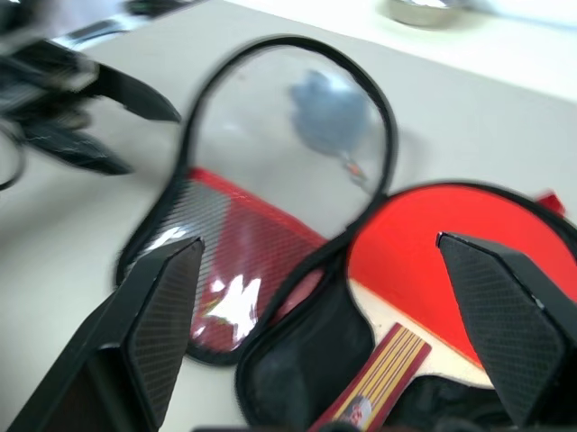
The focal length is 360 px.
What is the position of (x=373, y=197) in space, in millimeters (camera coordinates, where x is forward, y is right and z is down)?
(290, 72, -15)

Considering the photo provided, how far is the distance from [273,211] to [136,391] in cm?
21.4

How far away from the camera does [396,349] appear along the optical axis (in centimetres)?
22.2

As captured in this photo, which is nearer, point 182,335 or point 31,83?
point 182,335

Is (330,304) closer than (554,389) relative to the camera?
No

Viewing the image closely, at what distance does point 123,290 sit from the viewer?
7.0 cm

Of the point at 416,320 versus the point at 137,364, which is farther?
the point at 416,320

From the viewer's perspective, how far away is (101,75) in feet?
0.893

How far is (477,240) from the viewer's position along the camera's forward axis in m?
0.091

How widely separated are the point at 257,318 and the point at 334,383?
0.215ft

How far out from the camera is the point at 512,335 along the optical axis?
72 mm

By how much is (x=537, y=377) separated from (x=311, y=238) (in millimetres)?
206

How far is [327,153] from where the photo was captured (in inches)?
13.20

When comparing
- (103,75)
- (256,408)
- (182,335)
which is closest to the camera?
(182,335)

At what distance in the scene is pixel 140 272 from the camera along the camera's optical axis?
75 mm

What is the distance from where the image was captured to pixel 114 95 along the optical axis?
0.936 ft

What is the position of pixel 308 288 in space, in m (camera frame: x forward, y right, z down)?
(0.251, 0.017, 0.051)

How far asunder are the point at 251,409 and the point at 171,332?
15.3 centimetres

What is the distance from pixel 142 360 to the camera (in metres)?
0.064

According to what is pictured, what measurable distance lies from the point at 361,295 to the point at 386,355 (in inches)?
1.66

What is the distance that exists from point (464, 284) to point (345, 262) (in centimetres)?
16.8

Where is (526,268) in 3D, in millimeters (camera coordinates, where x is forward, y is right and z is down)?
(74, 50, 11)

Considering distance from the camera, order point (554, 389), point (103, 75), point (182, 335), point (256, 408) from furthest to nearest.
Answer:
point (103, 75), point (256, 408), point (182, 335), point (554, 389)
